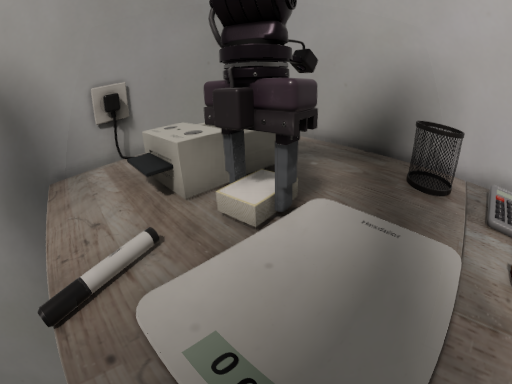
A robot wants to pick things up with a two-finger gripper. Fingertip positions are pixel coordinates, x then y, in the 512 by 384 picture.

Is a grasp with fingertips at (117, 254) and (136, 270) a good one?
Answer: Yes

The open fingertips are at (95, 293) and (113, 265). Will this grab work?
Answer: No

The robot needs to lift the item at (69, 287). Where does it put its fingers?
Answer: [[89, 264], [130, 289]]

